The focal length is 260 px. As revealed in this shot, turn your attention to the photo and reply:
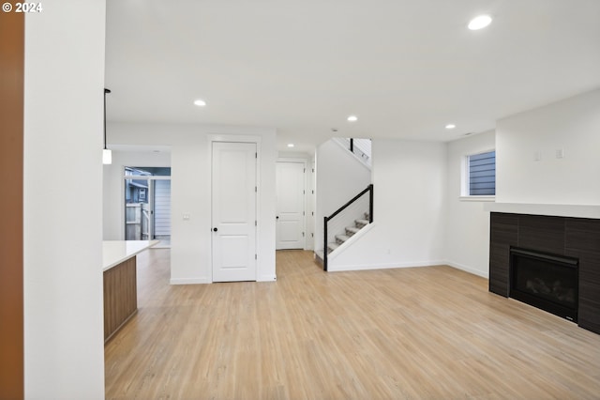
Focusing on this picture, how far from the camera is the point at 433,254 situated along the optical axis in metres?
5.65

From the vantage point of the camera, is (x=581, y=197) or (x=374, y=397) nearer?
(x=374, y=397)

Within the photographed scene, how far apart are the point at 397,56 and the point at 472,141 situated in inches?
147

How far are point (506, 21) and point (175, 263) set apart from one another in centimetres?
489

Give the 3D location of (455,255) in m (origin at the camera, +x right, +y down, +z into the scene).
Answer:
(3.23, 1.16, 5.44)

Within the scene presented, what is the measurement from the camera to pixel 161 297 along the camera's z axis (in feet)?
12.4

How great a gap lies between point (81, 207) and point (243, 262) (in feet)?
12.8

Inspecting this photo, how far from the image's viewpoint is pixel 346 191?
6.55m

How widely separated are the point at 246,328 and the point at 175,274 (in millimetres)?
2074

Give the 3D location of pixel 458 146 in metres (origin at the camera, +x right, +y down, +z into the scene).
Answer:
(3.28, -1.11, 5.38)

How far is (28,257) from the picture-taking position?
0.65 m

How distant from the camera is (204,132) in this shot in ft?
14.4

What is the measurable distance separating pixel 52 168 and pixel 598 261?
177 inches

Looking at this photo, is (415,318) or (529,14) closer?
(529,14)

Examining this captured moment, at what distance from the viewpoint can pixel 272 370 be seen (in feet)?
7.13

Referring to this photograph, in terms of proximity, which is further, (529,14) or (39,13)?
(529,14)

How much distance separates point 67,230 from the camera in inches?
28.7

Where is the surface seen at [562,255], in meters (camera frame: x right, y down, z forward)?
(3.18, 0.67, 3.15)

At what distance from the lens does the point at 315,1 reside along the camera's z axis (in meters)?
1.63

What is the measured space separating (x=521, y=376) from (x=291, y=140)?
16.1ft

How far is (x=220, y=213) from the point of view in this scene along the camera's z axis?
444 centimetres

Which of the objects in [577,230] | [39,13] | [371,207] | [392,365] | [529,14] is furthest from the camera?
[371,207]

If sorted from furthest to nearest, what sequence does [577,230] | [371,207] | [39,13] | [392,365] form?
[371,207]
[577,230]
[392,365]
[39,13]
